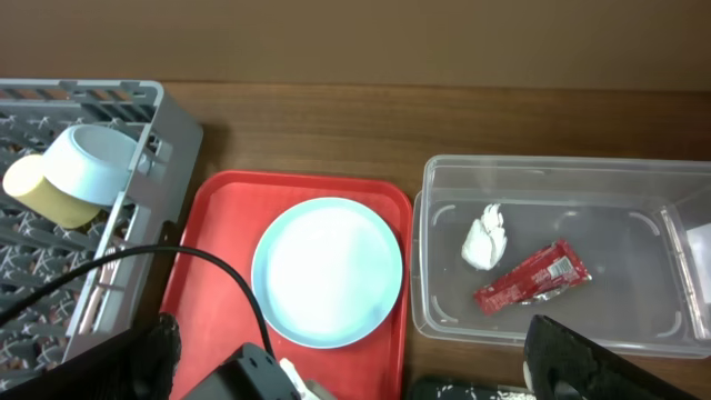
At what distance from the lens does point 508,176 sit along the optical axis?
1.327 ft

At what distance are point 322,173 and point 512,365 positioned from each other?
1.092 ft

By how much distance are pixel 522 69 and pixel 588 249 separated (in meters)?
0.261

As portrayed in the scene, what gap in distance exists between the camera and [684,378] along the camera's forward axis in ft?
1.240

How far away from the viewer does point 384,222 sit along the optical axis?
0.457 metres

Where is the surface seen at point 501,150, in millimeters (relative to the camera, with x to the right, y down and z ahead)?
(210, -67, 504)

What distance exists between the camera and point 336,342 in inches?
16.24

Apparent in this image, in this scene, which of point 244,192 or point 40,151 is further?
point 40,151

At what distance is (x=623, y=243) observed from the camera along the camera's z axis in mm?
435

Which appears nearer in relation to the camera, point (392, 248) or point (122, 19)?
point (392, 248)

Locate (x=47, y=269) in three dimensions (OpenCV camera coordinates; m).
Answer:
(-0.406, 0.094, 0.475)

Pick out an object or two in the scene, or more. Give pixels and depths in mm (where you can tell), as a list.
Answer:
- clear plastic tub [556, 179]
- round light blue plate [328, 270]: 456 mm

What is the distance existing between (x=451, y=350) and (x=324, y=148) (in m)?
0.316

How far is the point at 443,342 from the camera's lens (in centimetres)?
41.2

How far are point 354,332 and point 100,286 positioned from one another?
28.3cm

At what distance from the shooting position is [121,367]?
72 millimetres

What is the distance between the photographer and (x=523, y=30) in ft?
1.478

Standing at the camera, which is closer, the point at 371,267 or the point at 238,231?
the point at 371,267
